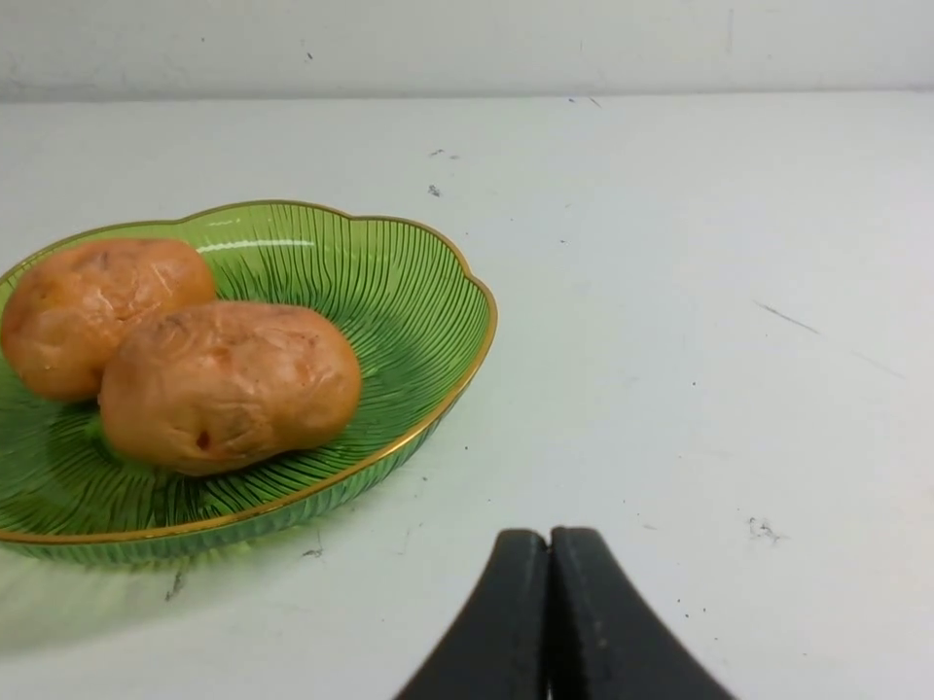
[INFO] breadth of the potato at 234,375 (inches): 2.5
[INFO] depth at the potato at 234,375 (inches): 12.6
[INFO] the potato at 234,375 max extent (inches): 3.7
